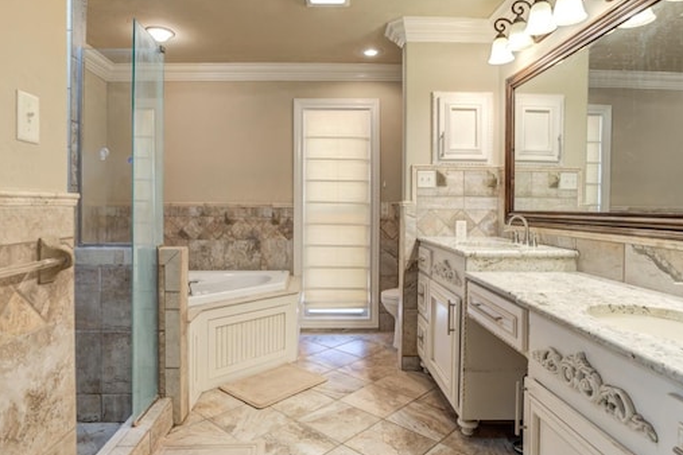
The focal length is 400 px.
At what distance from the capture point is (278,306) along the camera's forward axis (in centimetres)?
282

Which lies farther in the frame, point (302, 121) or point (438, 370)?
point (302, 121)

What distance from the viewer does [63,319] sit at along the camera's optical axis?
1.08 meters

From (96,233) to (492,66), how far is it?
277 cm

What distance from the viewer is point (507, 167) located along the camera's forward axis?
104 inches

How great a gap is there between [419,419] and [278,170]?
7.68ft

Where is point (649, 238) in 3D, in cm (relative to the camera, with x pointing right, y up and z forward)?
(112, -4, 151)

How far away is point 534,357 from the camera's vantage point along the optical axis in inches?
49.9

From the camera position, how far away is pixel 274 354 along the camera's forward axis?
2.80 metres

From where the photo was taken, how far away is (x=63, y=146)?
1081mm

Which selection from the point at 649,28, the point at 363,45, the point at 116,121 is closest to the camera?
the point at 649,28

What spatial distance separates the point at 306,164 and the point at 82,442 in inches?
101

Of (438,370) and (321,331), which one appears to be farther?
(321,331)

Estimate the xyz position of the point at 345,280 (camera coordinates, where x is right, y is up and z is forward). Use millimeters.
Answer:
(31, -496, 3756)

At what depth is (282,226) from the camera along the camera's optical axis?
361cm

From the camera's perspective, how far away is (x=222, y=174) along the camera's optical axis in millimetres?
3579

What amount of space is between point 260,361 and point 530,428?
1863 mm

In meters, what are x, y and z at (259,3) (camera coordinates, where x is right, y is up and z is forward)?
(-0.51, 1.39, 2.37)

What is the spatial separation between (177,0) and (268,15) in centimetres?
57

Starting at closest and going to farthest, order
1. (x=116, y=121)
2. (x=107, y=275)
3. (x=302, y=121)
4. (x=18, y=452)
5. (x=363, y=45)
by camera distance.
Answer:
1. (x=18, y=452)
2. (x=107, y=275)
3. (x=116, y=121)
4. (x=363, y=45)
5. (x=302, y=121)

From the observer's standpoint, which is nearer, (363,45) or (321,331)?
(363,45)

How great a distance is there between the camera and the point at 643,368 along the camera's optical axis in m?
0.83

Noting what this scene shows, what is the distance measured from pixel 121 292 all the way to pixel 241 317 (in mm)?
780
